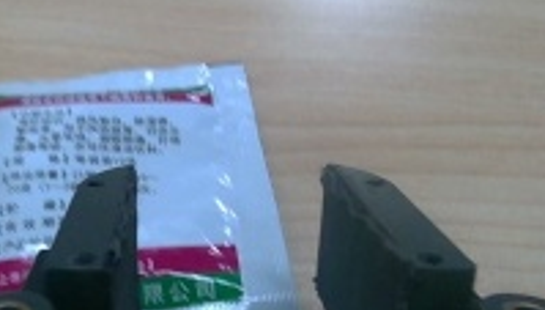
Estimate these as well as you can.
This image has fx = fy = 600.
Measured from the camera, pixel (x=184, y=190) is 13.6cm away.
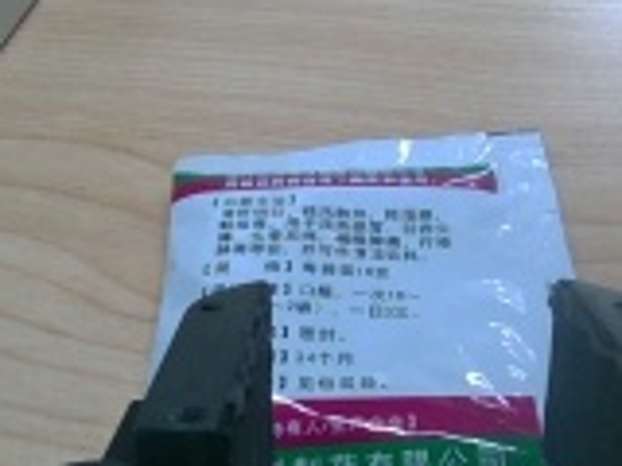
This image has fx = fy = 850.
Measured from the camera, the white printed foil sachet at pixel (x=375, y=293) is 13.9cm away.
